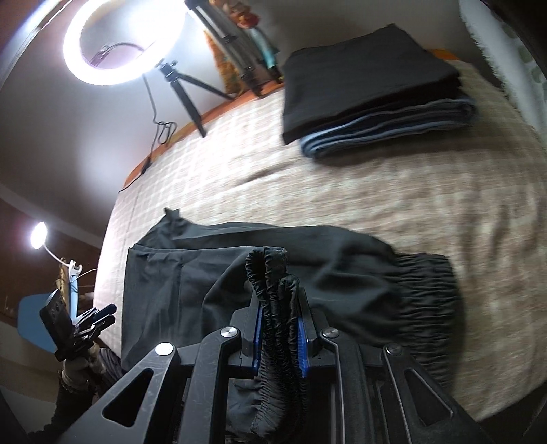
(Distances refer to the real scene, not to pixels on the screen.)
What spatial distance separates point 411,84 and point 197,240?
1.022 ft

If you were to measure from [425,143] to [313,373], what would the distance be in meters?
0.256

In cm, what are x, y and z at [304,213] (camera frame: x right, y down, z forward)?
(3.1, -2.4, 22.7)

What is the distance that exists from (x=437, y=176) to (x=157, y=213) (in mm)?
473

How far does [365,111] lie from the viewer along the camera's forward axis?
0.179m

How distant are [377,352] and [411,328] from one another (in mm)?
82

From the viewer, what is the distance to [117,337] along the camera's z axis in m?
0.329

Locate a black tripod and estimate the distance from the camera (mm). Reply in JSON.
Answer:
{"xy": [185, 101], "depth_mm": 362}

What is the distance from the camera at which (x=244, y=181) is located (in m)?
0.292

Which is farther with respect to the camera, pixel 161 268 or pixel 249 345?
pixel 161 268

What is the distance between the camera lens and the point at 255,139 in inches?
12.59

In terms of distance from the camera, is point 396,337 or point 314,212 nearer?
point 396,337

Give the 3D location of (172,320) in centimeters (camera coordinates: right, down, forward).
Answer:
(-13.5, 11.0, 23.6)

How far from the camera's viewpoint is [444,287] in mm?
114

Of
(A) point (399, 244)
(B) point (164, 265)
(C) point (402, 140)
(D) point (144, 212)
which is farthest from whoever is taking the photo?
(D) point (144, 212)

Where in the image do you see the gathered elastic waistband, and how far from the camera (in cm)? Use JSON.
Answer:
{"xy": [277, 307], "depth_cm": 9.9}

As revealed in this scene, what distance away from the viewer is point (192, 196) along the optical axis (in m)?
0.344

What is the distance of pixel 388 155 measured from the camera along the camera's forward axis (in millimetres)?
202

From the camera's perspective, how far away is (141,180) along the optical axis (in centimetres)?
53.2
